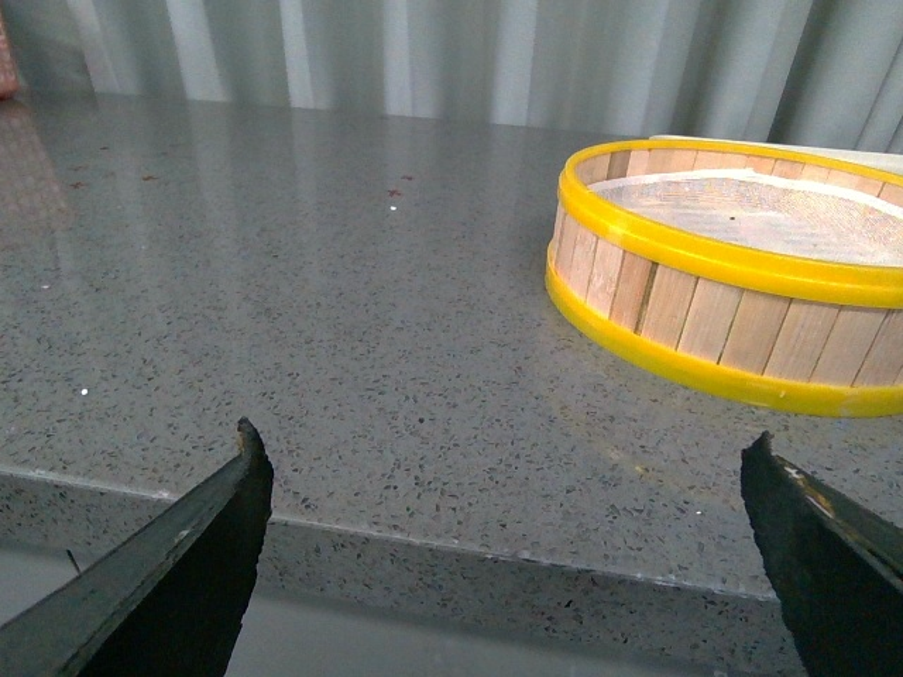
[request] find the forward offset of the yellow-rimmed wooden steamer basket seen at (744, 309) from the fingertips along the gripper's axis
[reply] about 12 centimeters
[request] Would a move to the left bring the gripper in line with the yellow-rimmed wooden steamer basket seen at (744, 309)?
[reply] no
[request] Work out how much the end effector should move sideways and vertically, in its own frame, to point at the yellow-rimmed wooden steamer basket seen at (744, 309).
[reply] right: 11 centimeters, then down: 3 centimeters
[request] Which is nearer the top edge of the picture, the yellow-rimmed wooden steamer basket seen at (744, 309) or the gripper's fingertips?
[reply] the yellow-rimmed wooden steamer basket seen at (744, 309)
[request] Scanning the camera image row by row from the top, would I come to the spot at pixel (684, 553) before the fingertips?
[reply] no
